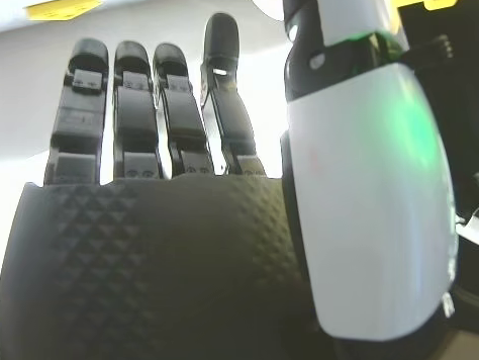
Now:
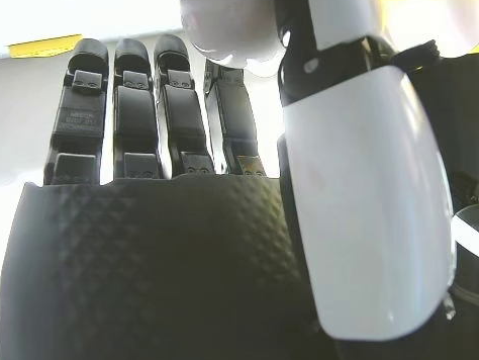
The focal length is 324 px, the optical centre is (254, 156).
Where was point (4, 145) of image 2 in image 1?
[29, 118]
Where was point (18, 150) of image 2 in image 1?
[43, 122]
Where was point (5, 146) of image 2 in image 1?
[30, 118]
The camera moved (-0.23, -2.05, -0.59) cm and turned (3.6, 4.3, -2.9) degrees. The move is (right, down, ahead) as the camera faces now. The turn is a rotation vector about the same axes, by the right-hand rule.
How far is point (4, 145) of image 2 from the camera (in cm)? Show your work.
Match in image 1: (29, 118)
Lens distortion: too large to triangulate
Depth: about 31.9 cm
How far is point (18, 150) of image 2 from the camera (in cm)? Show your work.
Match in image 1: (43, 122)
Lens distortion: too large to triangulate
Depth: about 32.5 cm
